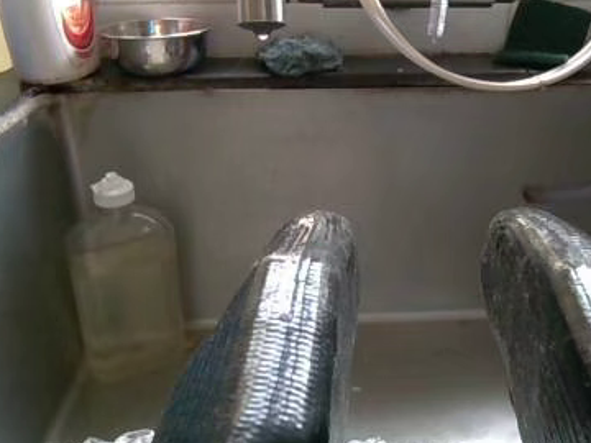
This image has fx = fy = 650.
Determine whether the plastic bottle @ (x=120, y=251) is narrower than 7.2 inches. yes
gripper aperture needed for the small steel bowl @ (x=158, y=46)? about 3.2 inches
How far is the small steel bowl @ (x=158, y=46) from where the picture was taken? about 19.5 inches
